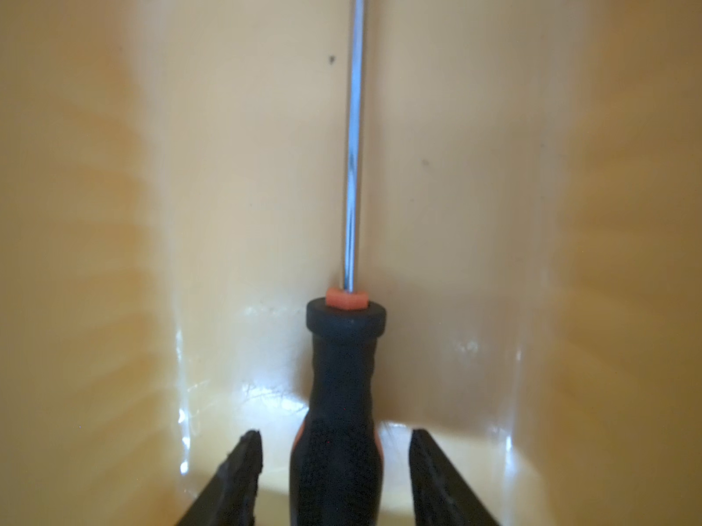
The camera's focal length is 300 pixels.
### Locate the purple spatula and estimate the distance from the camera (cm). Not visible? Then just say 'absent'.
absent

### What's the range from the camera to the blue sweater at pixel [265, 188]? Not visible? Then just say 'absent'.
absent

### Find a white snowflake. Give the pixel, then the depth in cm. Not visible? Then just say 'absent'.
absent

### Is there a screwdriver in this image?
Yes.

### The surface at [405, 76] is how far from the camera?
9.9cm.

